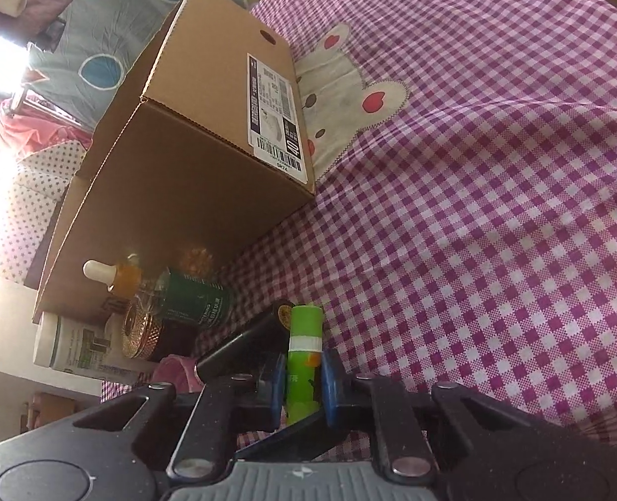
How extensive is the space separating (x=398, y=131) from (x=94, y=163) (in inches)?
15.14

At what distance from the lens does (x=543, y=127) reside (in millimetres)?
118

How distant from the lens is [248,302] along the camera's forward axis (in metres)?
0.220

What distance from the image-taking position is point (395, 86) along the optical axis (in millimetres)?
195

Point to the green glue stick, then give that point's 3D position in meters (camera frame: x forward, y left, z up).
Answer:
[304, 360], at (0.128, 0.001, -0.039)

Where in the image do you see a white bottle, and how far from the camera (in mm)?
[77, 345], 272 mm

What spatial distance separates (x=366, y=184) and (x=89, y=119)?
1819mm

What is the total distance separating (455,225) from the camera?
14.0 cm

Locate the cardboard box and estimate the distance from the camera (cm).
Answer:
(206,170), 17.9 cm

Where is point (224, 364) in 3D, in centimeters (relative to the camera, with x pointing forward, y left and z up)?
(18.4, 4.4, -5.9)

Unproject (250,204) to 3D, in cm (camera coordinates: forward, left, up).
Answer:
(20.6, 3.2, 2.6)

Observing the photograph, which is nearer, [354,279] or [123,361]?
[354,279]

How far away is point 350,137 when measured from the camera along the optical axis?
0.682 feet

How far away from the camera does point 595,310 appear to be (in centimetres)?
9.2

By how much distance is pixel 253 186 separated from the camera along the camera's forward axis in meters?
0.194

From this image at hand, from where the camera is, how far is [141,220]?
200mm

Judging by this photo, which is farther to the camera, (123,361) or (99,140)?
(99,140)

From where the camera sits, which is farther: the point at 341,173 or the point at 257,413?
the point at 341,173

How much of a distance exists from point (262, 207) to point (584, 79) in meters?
0.179

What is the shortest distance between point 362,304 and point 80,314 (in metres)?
0.263
